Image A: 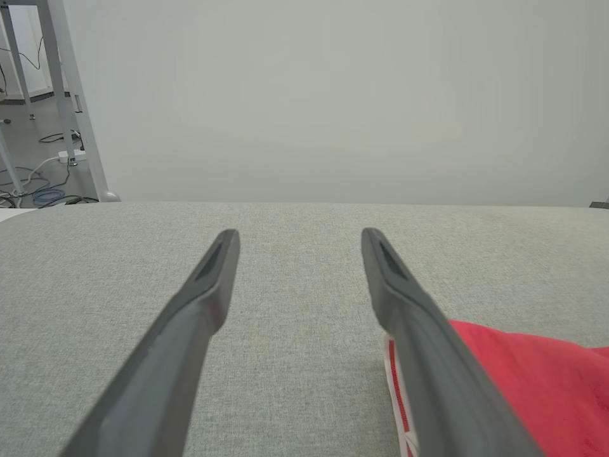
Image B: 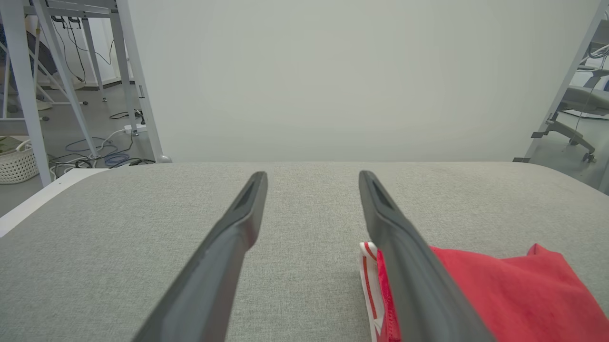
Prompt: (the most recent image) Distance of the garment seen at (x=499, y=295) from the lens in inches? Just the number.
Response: 7.3

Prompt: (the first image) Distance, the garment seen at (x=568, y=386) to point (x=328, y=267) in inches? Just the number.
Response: 7.8

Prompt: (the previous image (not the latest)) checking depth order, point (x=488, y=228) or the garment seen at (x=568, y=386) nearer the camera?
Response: garment seen at (x=568, y=386)

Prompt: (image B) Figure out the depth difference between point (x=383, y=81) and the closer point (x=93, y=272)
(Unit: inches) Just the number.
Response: 15.4

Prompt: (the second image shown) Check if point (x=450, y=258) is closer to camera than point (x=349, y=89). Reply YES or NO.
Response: YES.

